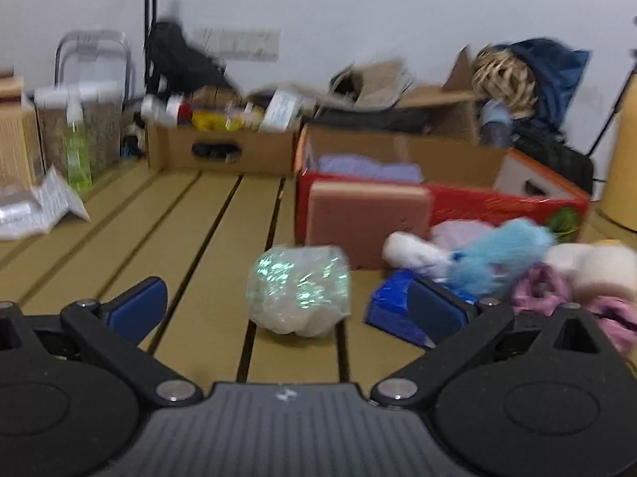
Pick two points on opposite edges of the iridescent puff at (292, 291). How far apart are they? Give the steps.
True size ≈ 6.1 cm
Endpoints: (246, 291), (350, 291)
Size in the image = 350 − 246 = 104 px
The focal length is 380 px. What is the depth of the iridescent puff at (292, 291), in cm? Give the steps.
Distance = focal length × true size / size in the image = 380 × 6.1 / 104 = 22.3 cm
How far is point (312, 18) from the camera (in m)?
0.993
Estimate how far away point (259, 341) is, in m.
0.225
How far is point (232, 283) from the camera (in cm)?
28.6
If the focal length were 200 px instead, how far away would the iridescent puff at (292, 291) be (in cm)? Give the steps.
Distance = focal length × true size / size in the image = 200 × 6.1 / 104 = 11.7 cm
